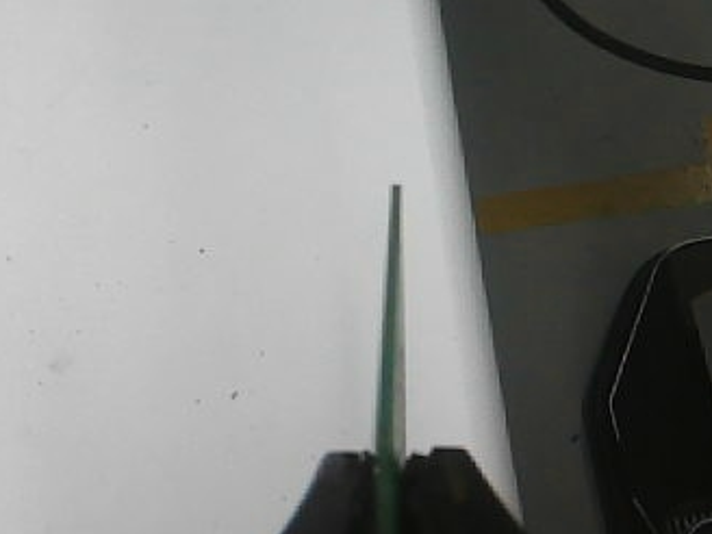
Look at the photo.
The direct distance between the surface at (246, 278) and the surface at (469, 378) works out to 6.5 cm.
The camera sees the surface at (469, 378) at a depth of 26.4 cm.
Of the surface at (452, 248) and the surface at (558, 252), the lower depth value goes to the surface at (452, 248).
